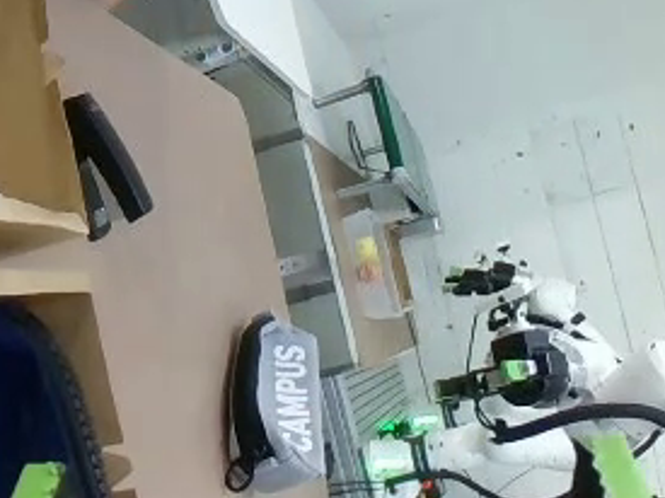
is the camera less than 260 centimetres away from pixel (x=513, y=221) nope
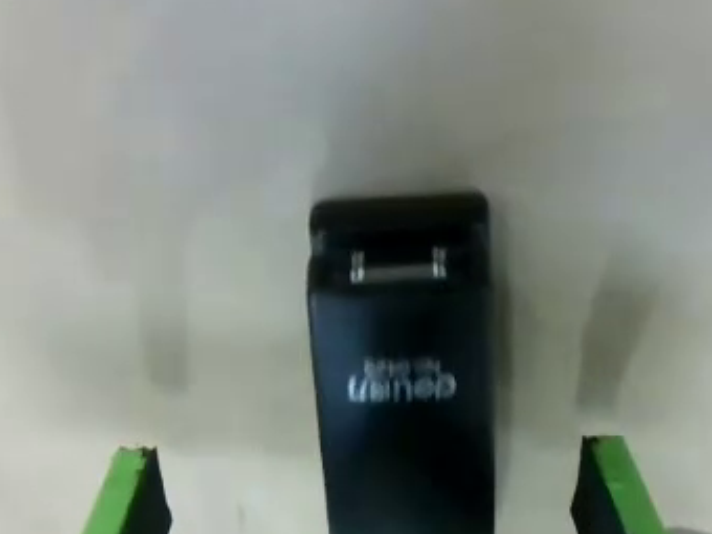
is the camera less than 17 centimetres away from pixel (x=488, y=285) yep
